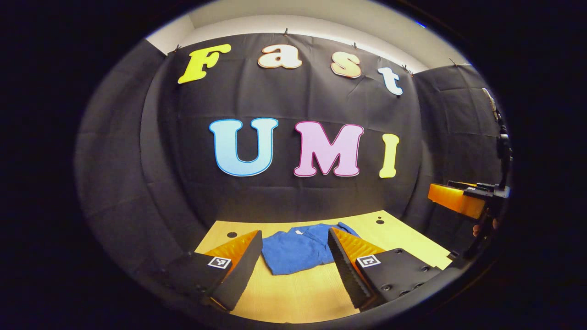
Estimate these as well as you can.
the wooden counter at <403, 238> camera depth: 52 cm.
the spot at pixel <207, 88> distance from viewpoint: 59 cm.
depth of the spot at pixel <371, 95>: 71 cm.
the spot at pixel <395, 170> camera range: 84 cm.
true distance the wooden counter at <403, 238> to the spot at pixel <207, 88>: 140 cm.
